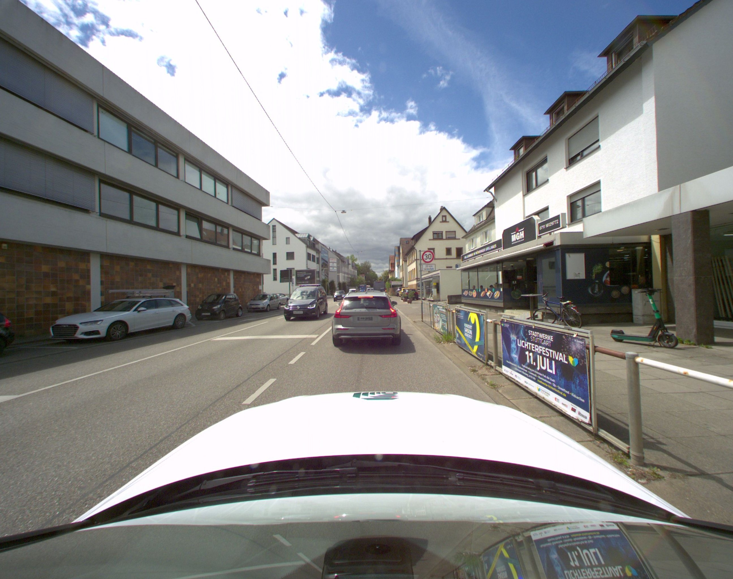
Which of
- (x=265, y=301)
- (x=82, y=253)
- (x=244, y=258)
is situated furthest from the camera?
(x=244, y=258)

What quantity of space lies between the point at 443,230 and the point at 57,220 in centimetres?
3917

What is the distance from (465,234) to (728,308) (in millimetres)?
35174

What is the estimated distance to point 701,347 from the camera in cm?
562

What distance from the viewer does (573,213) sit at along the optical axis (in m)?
13.0

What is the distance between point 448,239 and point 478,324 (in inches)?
1508

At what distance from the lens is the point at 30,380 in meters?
5.22

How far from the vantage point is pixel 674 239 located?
6.21 metres

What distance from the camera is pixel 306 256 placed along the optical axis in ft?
183

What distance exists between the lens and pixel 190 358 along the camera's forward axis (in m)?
6.39

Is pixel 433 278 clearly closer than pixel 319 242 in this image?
Yes

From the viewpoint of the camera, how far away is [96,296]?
12.9 m

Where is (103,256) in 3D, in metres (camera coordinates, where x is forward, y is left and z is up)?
(13.21, 12.89, 1.49)

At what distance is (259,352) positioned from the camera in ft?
22.4

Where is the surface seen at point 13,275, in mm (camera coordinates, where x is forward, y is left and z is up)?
(10083, 13184, 448)

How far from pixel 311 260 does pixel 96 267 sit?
46383 mm

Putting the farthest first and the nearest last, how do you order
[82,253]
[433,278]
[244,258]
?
[433,278] > [244,258] > [82,253]

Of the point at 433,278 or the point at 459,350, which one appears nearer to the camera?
the point at 459,350

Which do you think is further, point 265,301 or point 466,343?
point 265,301

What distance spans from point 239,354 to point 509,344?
5930mm

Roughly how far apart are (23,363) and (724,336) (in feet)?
54.7

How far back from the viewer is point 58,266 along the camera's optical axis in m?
11.4

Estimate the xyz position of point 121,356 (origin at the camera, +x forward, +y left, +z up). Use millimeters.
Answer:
(7122, 6492, -1756)
